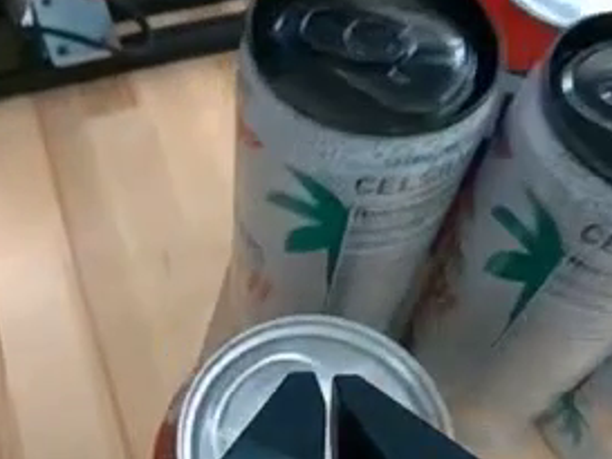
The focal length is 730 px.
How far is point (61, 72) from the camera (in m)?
0.528
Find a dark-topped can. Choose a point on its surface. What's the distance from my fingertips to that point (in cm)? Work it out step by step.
Where the fingertips would meet: at (344, 410), depth: about 10.9 cm
Dark-topped can: at (368, 45), depth: about 15.0 cm
Ahead = object depth - fingertip depth = 15.0 - 10.9 = 4.1 cm
Right of the fingertips: about 0.9 cm
Down from the fingertips: about -6.8 cm
Straight-line distance = sqrt(ahead^2 + right^2 + down^2) = sqrt(4.1^2 + 0.9^2 + (-6.8)^2) = 8.0 cm
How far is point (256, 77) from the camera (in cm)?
14.8
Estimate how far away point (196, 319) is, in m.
0.452
